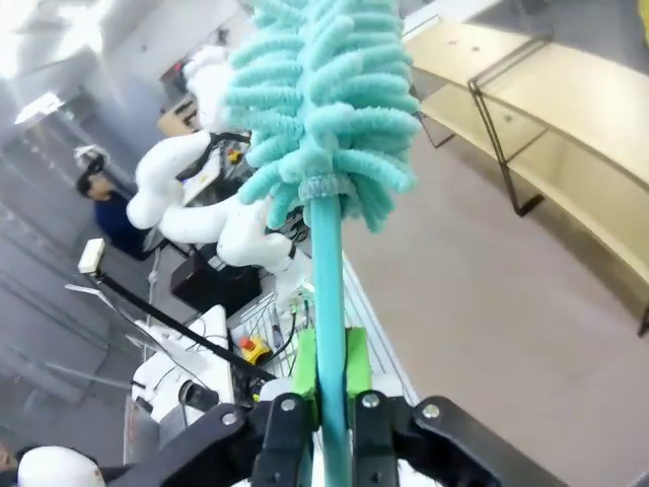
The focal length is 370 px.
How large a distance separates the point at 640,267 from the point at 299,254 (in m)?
0.923

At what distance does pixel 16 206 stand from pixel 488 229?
14.512ft

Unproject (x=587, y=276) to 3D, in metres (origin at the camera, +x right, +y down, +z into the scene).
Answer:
(0.500, 0.052, 0.591)

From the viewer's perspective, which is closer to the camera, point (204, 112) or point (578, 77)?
point (578, 77)

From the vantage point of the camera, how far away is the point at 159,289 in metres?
3.864

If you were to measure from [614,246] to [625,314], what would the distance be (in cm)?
17.2

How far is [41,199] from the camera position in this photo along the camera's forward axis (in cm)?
336.9

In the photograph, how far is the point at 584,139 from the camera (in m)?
0.369

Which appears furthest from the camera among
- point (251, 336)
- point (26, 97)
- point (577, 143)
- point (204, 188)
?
point (26, 97)

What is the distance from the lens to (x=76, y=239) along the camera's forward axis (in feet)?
11.829

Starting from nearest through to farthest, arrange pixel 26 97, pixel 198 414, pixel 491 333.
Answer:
pixel 491 333 < pixel 198 414 < pixel 26 97

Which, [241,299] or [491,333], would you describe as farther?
[241,299]

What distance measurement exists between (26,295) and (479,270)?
3.666m

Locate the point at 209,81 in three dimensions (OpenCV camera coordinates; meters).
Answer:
(-0.304, -0.425, 0.834)

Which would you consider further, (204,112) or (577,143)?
(204,112)

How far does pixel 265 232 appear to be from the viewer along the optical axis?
1089mm

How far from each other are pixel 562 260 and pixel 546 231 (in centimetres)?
8.3

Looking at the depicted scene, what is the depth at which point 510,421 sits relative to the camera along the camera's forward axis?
1.740 ft

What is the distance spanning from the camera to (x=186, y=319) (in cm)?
306.4

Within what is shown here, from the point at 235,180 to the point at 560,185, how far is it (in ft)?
7.933

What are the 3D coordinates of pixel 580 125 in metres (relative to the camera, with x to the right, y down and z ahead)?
(0.328, -0.162, 0.384)

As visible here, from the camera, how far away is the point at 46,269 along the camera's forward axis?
3025 mm

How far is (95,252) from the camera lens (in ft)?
1.726
